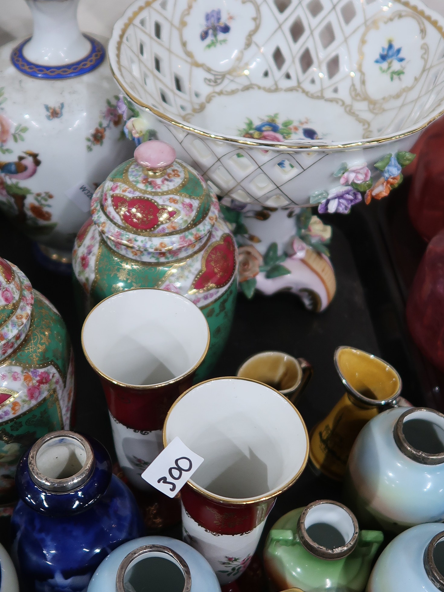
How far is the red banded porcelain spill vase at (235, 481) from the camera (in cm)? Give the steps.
Edge pixels: (229, 376), (229, 583)
Actual size: about 21.0 cm
Apparent size = 583 - 376 = 207 px
Focal length: about 650 px
Depth = focal length * actual size / apparent size = 650 * 21.0 / 207 = 65.9 cm
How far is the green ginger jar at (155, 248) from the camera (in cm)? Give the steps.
Edge pixels: (91, 204), (236, 297)
Actual size: about 19.6 cm
Apparent size = sqrt((236 - 91)^2 + (297 - 204)^2) = 172 px
Depth = focal length * actual size / apparent size = 650 * 19.6 / 172 = 74.1 cm
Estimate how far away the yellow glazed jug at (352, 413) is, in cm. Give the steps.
Edge pixels: (371, 354), (335, 479)
Actual size: about 16.5 cm
Apparent size = sqrt((371 - 335)^2 + (479 - 354)^2) = 130 px
Depth = focal length * actual size / apparent size = 650 * 16.5 / 130 = 82.5 cm
